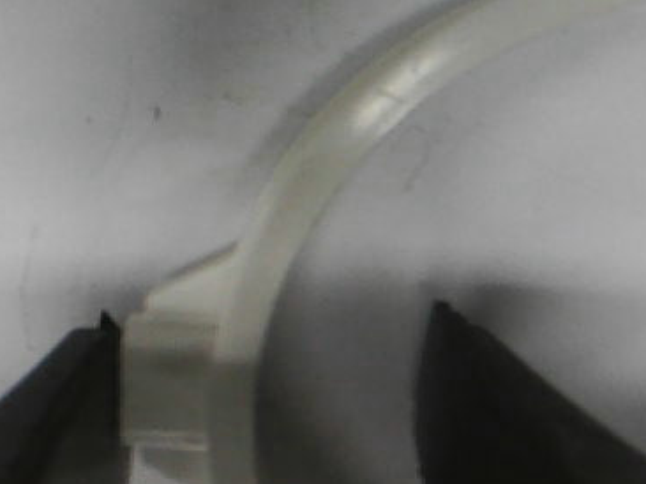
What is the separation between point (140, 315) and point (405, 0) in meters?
0.057

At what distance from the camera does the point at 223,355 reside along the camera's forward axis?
11.0 centimetres

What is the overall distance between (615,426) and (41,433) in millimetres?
85

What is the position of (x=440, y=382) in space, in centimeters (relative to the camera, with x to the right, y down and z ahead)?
(1.5, 1.8, 11.7)

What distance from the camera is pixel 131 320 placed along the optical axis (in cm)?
11.7

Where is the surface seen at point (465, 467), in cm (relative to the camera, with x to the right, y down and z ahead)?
(1.7, 2.7, 10.7)

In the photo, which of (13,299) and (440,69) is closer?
(440,69)

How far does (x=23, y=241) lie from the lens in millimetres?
122

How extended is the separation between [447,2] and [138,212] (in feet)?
0.172

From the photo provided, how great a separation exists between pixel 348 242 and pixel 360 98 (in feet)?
0.090

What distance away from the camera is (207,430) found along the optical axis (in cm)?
11.2

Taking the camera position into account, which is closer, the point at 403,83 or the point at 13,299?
the point at 403,83

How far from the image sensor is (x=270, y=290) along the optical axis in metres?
0.109

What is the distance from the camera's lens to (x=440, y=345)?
11.8 centimetres

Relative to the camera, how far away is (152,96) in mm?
119

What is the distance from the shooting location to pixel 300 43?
0.390 feet

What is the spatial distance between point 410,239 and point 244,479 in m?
0.040

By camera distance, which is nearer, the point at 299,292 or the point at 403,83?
the point at 403,83

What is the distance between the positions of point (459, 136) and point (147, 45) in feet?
0.150

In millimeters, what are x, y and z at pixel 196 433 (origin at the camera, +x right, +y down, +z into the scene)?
(-17, 26, 117)

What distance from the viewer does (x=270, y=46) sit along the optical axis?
0.389 ft
